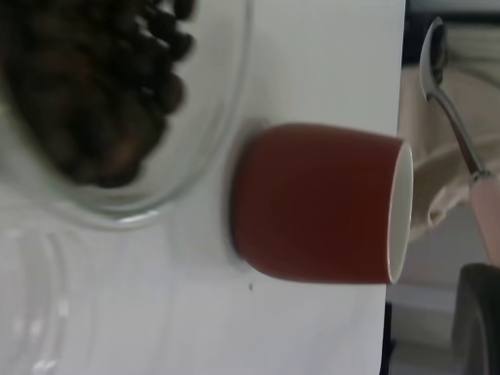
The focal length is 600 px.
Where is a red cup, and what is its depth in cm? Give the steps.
Location: (322, 194)
Edges: (314, 281), (328, 127)
Span in the image = √((328 - 314)² + (281 - 127)²) = 155 px
Physical span ≈ 8.4 cm
Depth = focal length × physical span / span in the image = 600 × 8.4 / 155 = 32.5 cm
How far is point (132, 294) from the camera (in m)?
0.248
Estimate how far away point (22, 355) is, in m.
0.193
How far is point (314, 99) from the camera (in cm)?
45.1
